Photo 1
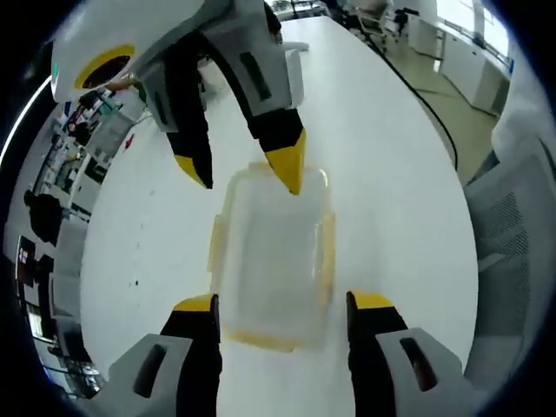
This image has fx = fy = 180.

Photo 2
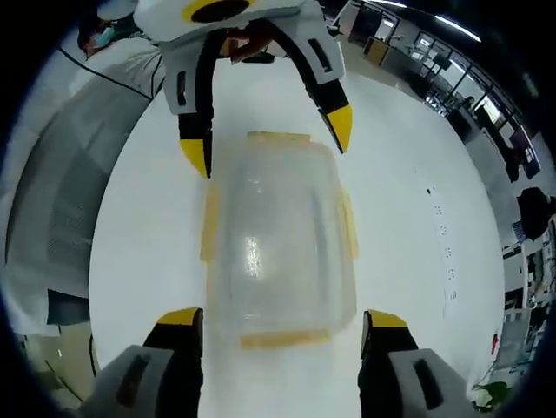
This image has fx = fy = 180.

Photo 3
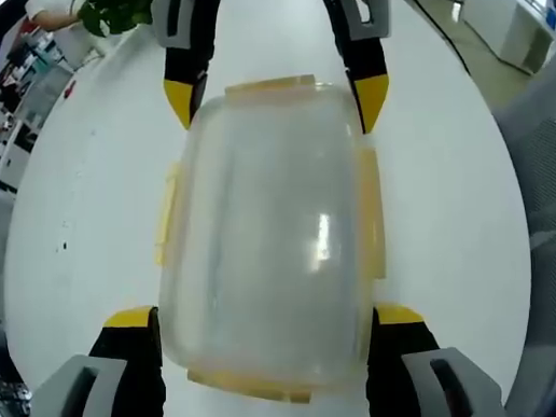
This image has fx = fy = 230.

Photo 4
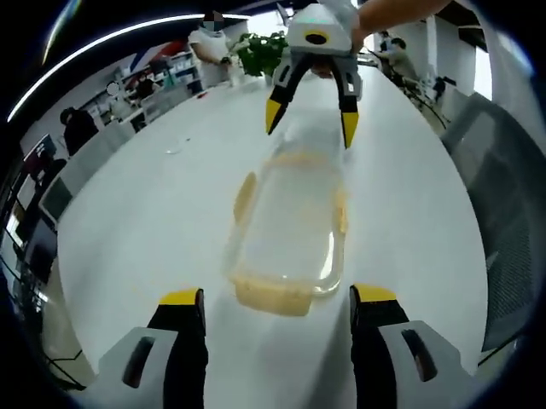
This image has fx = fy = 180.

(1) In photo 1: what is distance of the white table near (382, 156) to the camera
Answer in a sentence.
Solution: The camera is 23.9 centimeters from the white table near (382, 156).
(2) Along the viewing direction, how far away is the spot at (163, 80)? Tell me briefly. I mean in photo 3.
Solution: About 11.4 centimeters.
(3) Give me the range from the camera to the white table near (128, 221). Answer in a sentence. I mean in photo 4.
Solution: Its depth is about 23.1 centimeters.
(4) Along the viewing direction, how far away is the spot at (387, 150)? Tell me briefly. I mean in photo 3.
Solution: Looks like 18.1 centimeters.
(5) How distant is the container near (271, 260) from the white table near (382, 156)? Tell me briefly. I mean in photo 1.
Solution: Roughly 21.8 centimeters.
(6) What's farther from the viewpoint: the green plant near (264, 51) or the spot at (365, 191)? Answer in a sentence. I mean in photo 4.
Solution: My answer is the green plant near (264, 51).
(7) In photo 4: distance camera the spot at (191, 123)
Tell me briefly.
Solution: Depth: 49.2 centimeters.
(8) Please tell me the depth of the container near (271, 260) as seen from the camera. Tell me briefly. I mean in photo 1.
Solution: Maybe 22.4 centimeters.
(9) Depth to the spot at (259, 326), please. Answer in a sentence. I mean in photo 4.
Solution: Its depth is about 12.4 centimeters.
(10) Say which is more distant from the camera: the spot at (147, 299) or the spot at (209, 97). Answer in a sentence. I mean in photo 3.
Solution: The spot at (209, 97) is deeper.
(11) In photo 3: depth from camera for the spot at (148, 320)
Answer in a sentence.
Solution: It's about 8.0 centimeters away.
